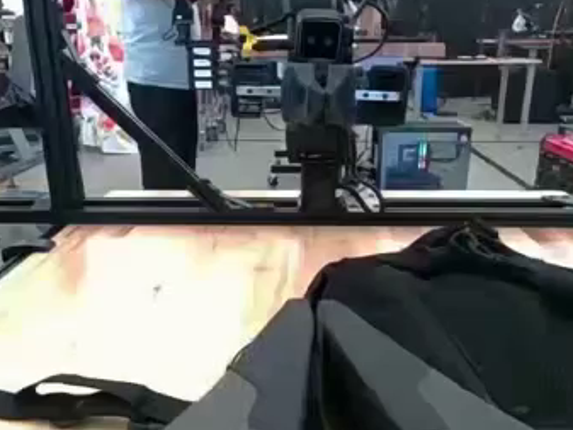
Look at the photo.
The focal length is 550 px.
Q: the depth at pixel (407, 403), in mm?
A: 65 millimetres
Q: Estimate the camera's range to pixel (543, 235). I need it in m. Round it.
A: 0.72 metres
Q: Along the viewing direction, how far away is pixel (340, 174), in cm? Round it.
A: 76 centimetres
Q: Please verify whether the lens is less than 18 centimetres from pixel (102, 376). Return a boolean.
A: false
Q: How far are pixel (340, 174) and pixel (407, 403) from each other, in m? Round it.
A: 0.70 metres
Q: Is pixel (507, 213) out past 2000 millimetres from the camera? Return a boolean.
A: false
